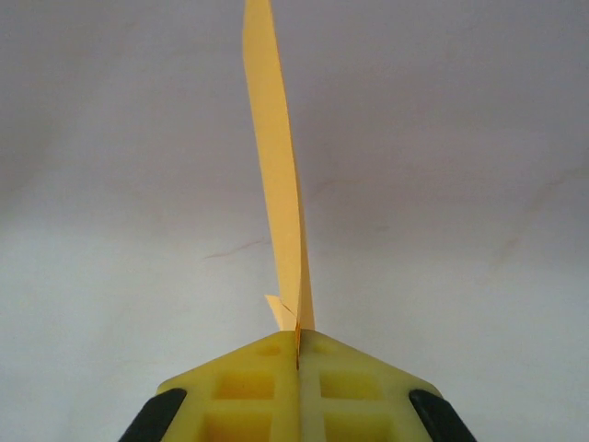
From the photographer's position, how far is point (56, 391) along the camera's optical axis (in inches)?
9.67

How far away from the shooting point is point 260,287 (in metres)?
0.22

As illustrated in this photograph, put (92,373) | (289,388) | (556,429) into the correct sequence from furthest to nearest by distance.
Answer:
(92,373) → (556,429) → (289,388)

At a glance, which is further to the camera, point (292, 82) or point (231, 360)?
point (292, 82)

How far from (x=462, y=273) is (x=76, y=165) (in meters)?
0.25

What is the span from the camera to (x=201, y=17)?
0.23 m

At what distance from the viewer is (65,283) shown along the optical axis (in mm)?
245

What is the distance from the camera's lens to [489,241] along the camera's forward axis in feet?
0.64

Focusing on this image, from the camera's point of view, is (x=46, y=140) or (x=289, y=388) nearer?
(x=289, y=388)

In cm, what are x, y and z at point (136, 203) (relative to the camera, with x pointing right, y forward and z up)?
(-10.2, 23.5, 1.2)

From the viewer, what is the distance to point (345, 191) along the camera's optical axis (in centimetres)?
20.9

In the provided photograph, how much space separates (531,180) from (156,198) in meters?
0.22

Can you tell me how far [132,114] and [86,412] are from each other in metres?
0.20

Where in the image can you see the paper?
(277,184)

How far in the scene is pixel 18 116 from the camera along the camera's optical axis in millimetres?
254

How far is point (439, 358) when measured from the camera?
0.20 m

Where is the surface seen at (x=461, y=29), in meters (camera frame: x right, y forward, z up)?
(0.093, 0.198, 0.106)

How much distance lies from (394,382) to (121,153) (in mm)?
229
